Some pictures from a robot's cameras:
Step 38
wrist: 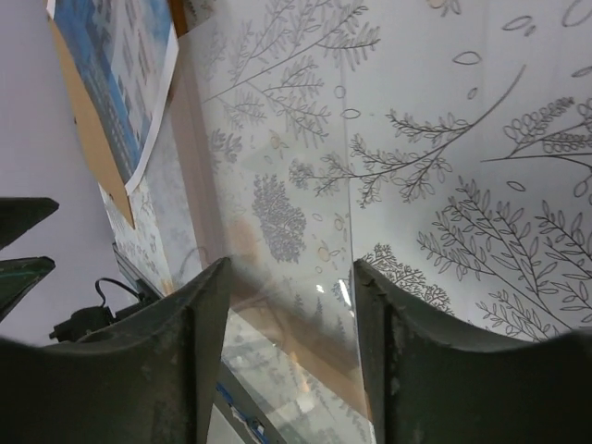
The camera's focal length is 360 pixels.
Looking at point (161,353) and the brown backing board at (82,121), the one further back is the brown backing board at (82,121).
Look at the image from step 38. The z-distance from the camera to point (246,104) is 22.8 cm.
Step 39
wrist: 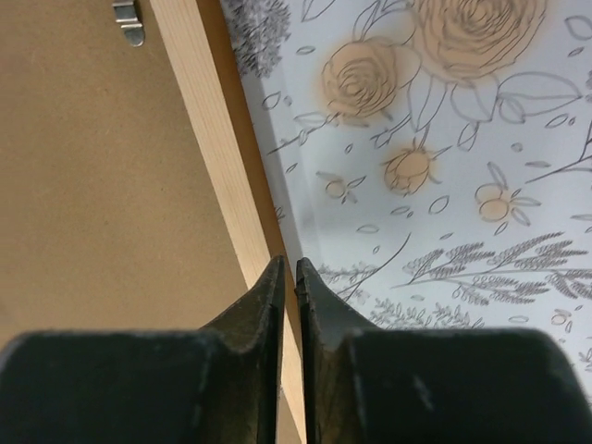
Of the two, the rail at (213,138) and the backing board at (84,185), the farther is the backing board.
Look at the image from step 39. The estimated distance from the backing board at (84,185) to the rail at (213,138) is 7.6 cm.
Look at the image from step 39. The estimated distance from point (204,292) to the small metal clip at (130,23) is 12.4 cm.
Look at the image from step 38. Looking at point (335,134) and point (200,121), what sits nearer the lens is point (335,134).
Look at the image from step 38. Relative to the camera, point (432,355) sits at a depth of 6.4 cm.
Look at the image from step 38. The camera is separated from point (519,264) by 12.5 cm.
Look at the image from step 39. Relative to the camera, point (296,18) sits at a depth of 12.3 cm.
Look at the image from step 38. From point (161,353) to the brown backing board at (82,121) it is 73.2 cm.
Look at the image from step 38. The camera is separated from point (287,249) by 24.2 cm.
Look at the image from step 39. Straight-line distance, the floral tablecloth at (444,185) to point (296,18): 8.3 cm.
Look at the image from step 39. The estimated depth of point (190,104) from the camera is 13.1 cm.
